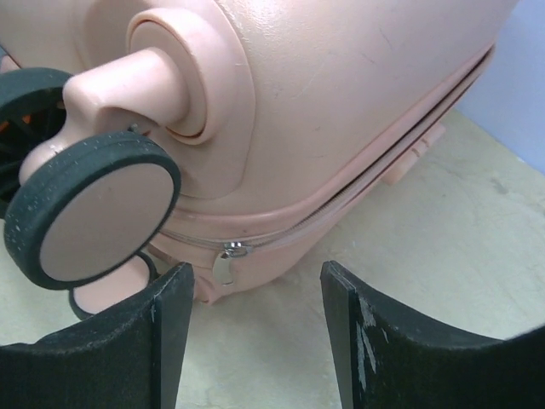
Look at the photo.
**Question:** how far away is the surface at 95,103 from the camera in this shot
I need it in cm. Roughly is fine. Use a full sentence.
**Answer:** In camera coordinates, the surface at 95,103 has a depth of 10 cm.

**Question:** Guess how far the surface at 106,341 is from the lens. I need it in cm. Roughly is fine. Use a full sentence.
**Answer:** In camera coordinates, the surface at 106,341 has a depth of 7 cm.

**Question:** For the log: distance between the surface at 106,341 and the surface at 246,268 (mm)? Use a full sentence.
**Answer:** The surface at 246,268 lies at a distance from the surface at 106,341 of about 148 mm.

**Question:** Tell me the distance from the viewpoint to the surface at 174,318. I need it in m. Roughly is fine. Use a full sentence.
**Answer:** Along the camera's viewing axis, the surface at 174,318 is 0.11 m out.

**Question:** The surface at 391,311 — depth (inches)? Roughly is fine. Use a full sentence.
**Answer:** From the viewpoint of this photo, the surface at 391,311 is 4 in away.

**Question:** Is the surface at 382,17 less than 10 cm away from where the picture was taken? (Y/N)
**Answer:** N

